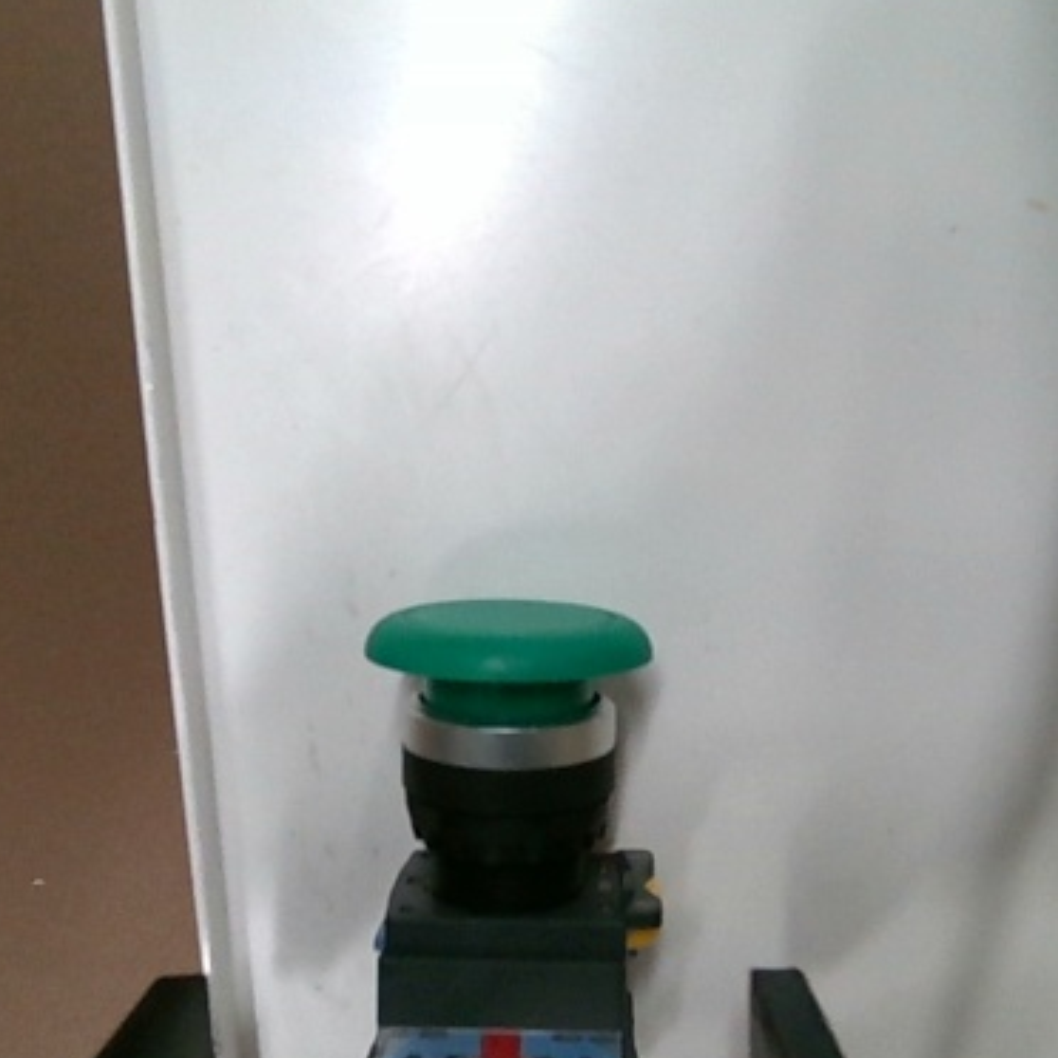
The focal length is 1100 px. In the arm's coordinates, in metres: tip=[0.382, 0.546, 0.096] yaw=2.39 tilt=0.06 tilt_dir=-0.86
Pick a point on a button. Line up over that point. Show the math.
Button: at (504, 860)
Spot straight below the gripper: (479, 1005)
Gap right in the image ≈ 0.005 m
Gap up in the image ≈ 0.028 m
Image right, in the arm's axes = (cos(yaw), sin(yaw)) = (cos(2.39), sin(2.39)) = (-0.731, 0.683)
Image up, in the arm's axes = (-sin(yaw), cos(yaw)) = (-0.683, -0.731)
Move = gap right * image right + gap up * image up = 0.005 * (-0.731, 0.683) + 0.028 * (-0.683, -0.731) = (-0.023, -0.017) m
New position = tip + move = (0.382, 0.546) + (-0.023, -0.017) = (0.359, 0.529) m
Distance to move = sqrt((-0.023)^2 + (-0.017)^2) = 0.029 m
Lined up to begin with (within 0.02 m)? 0.029 >= 0.02, so no
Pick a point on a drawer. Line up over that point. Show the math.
Drawer: at (831, 345)
Spot straight below the gripper: (479, 1005)
Gap right in the image ≈ 0.053 m
Gap up in the image ≈ 0.097 m
Image right, in the arm's axes = (cos(yaw), sin(yaw)) = (cos(2.39), sin(2.39)) = (-0.731, 0.683)
Image up, in the arm's axes = (-sin(yaw), cos(yaw)) = (-0.683, -0.731)
Move = gap right * image right + gap up * image up = 0.053 * (-0.731, 0.683) + 0.097 * (-0.683, -0.731) = (-0.105, -0.035) m
New position = tip + move = (0.382, 0.546) + (-0.105, -0.035) = (0.277, 0.511) m
Distance to move = sqrt((-0.105)^2 + (-0.035)^2) = 0.111 m
Lined up to begin with (within 0.02 m)? 0.111 >= 0.02, so no
